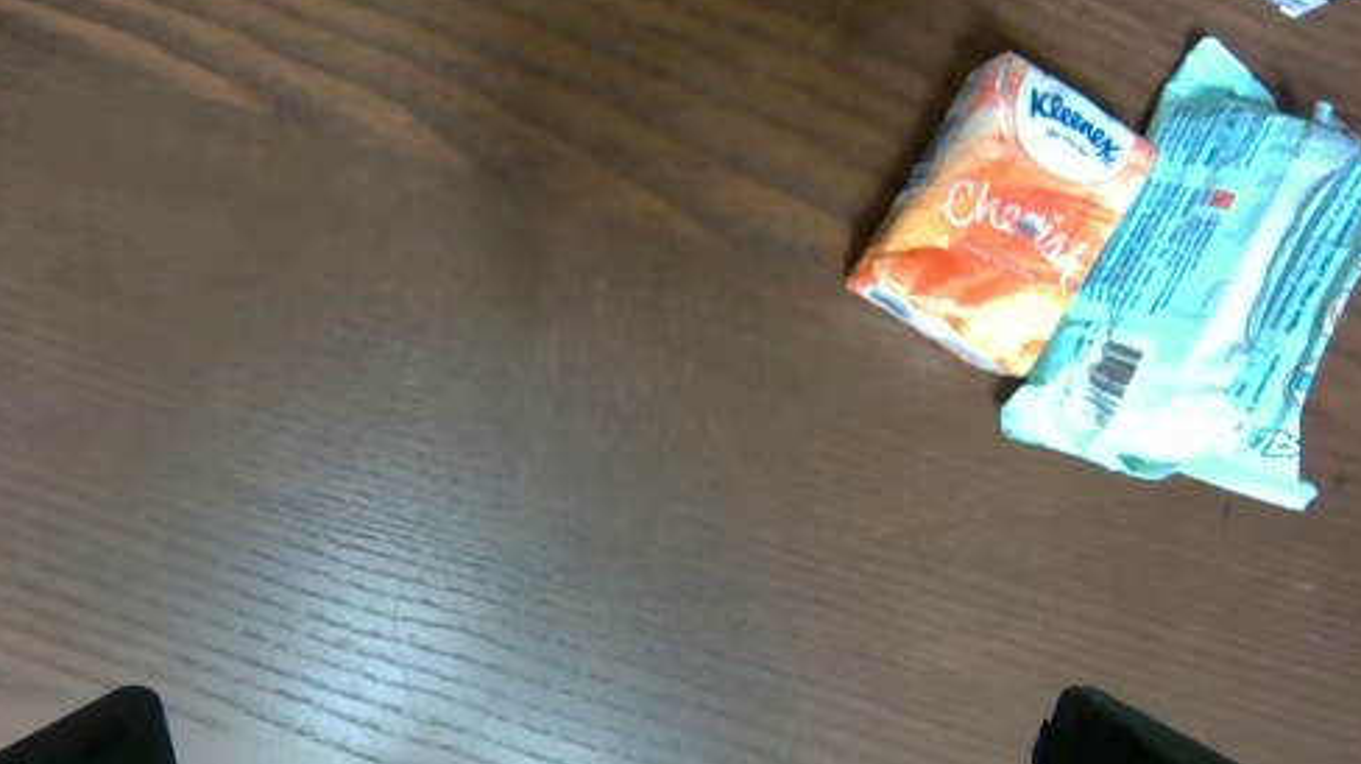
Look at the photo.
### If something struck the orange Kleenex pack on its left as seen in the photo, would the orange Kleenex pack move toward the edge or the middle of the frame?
the edge

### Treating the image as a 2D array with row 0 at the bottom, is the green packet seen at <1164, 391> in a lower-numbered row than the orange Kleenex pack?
yes

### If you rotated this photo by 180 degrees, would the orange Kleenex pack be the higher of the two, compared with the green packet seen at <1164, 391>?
no

